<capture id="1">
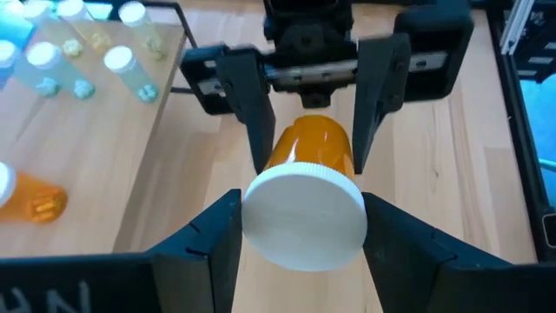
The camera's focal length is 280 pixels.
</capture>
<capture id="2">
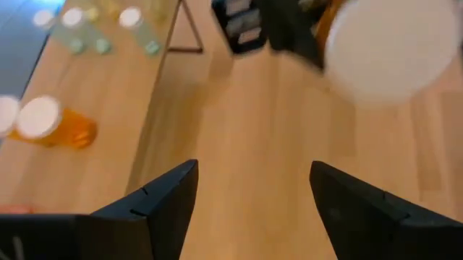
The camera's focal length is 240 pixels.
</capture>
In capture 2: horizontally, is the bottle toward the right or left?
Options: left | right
left
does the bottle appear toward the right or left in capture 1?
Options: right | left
left
